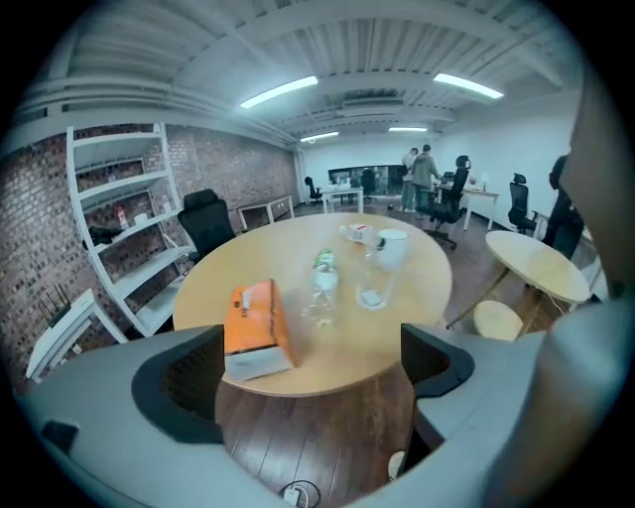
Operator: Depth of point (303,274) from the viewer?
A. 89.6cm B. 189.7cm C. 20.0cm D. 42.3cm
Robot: D
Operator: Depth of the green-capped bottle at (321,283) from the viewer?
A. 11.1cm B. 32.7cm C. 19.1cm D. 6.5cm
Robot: B
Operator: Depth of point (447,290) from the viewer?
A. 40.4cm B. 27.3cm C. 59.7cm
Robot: B
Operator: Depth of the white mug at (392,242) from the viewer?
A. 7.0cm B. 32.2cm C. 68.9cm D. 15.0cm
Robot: B
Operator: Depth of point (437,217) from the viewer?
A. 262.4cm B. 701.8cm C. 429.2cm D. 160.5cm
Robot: D
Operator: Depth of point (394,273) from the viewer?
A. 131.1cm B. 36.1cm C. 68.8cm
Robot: B
